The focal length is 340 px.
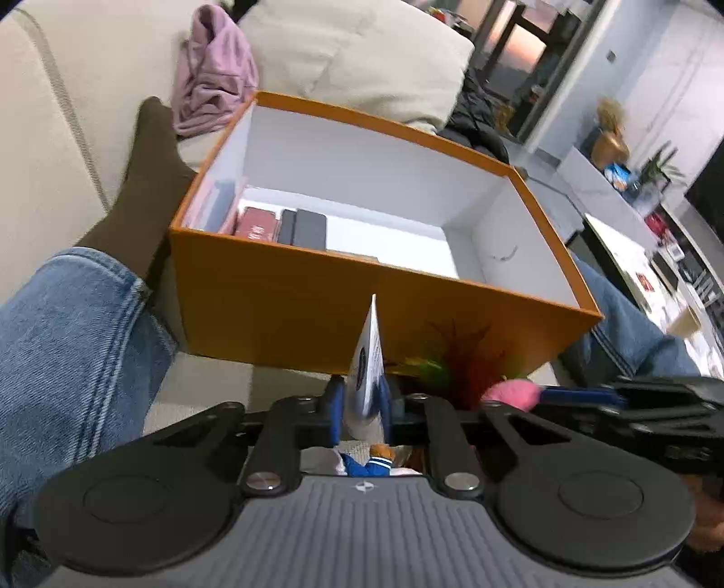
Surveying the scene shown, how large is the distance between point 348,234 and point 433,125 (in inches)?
12.39

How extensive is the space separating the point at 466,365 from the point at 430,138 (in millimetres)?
217

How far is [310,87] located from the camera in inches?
17.31

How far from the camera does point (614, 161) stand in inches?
72.92

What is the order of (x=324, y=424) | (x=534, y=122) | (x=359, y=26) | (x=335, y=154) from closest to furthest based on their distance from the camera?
1. (x=324, y=424)
2. (x=335, y=154)
3. (x=359, y=26)
4. (x=534, y=122)

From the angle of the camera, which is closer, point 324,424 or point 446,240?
point 324,424

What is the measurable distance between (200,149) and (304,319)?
0.33 m

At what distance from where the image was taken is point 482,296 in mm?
176

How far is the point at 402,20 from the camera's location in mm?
487

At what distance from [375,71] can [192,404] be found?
1.742ft

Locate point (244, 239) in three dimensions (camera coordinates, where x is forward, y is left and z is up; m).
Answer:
(0.140, 0.050, 0.023)

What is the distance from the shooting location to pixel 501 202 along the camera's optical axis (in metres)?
0.34

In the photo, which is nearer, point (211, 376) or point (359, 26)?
point (211, 376)

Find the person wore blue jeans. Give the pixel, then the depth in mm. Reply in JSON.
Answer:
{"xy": [68, 335], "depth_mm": 119}

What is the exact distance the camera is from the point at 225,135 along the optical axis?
201 millimetres

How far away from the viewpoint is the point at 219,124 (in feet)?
1.35

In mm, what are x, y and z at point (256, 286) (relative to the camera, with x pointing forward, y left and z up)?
(163, 51, 3)

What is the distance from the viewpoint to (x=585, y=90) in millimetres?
1941
